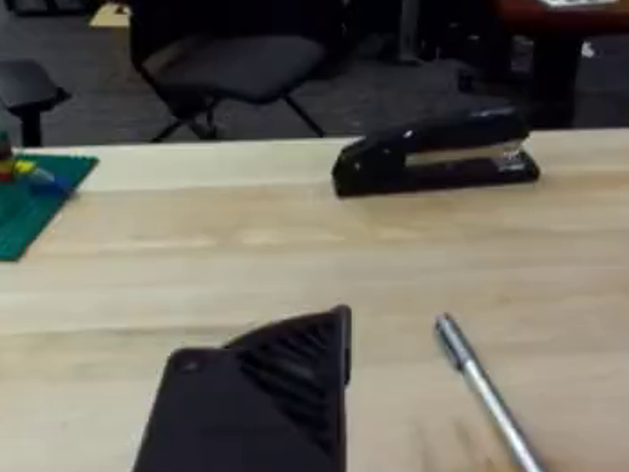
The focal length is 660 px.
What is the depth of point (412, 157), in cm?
57.8
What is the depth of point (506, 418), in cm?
37.6
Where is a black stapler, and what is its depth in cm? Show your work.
Position in the image: (457, 151)
Edge pixels: (336, 162), (520, 144)
Size in pixels = √((520 − 336)² + (162 − 144)²) = 185 px
Actual size ≈ 16.4 cm
Distance from the camera = focal length × actual size ÷ size in pixels = 660 × 16.4 ÷ 185 = 58.5 cm
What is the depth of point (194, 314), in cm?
46.1
